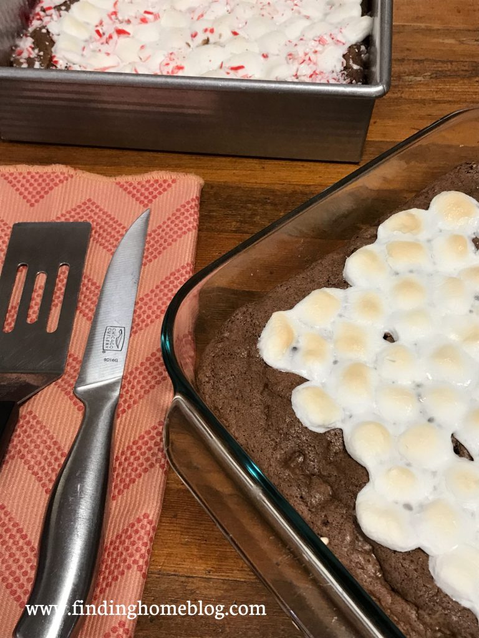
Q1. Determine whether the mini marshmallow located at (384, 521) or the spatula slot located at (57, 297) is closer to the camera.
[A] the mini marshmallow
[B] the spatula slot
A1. A

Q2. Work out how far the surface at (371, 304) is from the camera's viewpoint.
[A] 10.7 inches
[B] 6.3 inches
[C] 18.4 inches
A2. C

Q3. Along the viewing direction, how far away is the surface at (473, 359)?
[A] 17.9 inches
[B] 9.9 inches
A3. A

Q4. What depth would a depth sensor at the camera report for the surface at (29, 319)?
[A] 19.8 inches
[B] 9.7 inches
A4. A

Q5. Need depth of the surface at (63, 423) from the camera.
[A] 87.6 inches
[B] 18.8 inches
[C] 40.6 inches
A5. B

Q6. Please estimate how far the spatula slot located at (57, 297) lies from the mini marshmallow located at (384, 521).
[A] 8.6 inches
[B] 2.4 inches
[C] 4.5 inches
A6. A

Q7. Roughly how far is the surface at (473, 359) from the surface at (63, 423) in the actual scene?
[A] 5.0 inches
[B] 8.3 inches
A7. B

